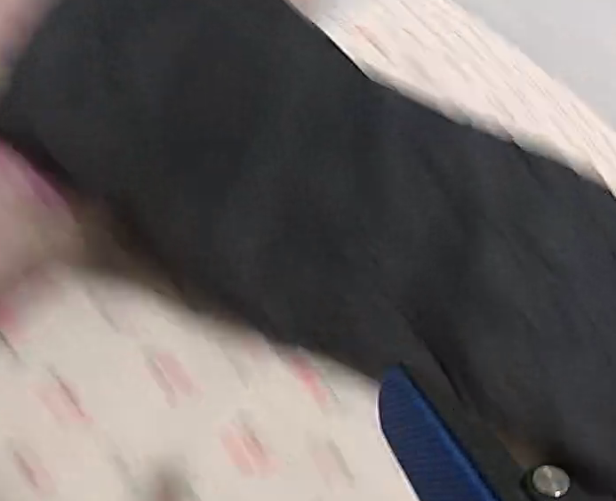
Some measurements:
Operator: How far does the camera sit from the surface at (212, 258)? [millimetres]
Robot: About 214 millimetres
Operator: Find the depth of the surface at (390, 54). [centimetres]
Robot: About 38.1 centimetres
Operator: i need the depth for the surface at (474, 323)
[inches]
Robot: About 9.6 inches
